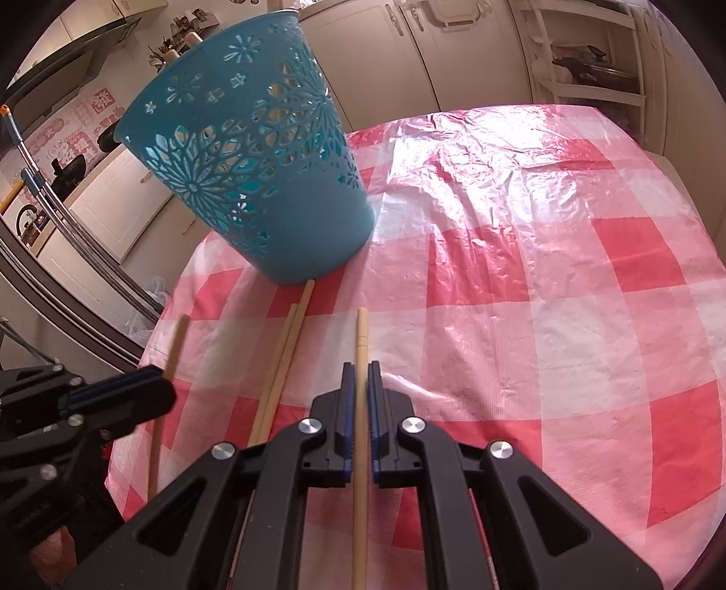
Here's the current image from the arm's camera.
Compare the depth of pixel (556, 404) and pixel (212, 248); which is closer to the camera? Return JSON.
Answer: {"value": "pixel (556, 404)"}
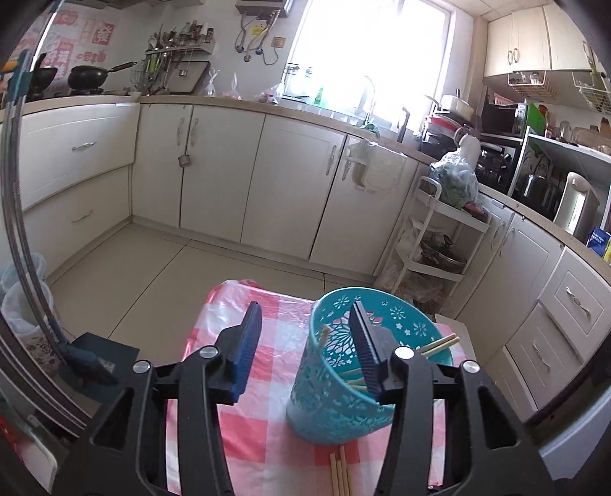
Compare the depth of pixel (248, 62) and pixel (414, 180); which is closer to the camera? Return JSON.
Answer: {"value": "pixel (414, 180)"}
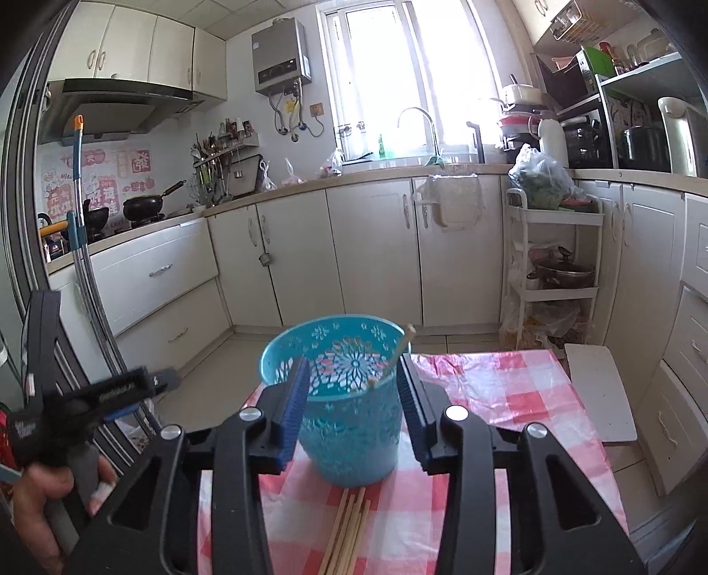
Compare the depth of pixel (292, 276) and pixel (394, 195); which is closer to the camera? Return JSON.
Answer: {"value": "pixel (394, 195)"}
